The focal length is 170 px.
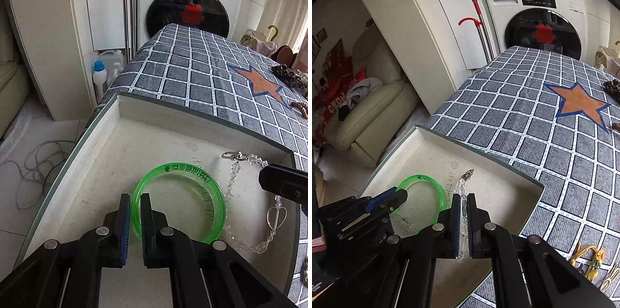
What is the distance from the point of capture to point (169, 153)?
0.540 feet

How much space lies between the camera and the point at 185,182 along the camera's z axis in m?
0.148

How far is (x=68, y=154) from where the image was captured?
778 mm

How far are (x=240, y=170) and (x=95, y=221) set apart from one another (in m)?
0.149

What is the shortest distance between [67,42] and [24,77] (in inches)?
17.99

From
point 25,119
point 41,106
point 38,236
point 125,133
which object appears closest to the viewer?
point 38,236

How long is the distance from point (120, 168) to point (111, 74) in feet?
2.894

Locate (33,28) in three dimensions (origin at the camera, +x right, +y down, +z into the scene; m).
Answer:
(-0.461, -0.514, 0.392)

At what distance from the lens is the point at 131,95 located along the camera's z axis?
165mm

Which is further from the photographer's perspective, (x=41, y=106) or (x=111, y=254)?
(x=41, y=106)

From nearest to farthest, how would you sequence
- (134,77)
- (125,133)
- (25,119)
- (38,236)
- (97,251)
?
(97,251) < (38,236) < (125,133) < (134,77) < (25,119)

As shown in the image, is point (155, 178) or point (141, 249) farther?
point (155, 178)

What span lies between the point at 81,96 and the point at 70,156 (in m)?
0.783

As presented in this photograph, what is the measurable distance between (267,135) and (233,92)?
91mm

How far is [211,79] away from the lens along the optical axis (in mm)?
255

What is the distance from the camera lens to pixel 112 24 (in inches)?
27.84

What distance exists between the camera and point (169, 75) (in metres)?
0.249

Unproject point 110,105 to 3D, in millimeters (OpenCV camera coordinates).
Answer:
(-43, -49, 158)

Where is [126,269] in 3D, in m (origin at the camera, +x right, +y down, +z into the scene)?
(-0.019, 0.087, 0.103)

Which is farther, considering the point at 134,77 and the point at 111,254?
the point at 134,77

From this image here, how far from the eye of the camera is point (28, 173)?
2.261 ft

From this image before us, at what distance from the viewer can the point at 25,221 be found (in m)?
0.570

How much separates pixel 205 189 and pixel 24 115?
3.985 feet
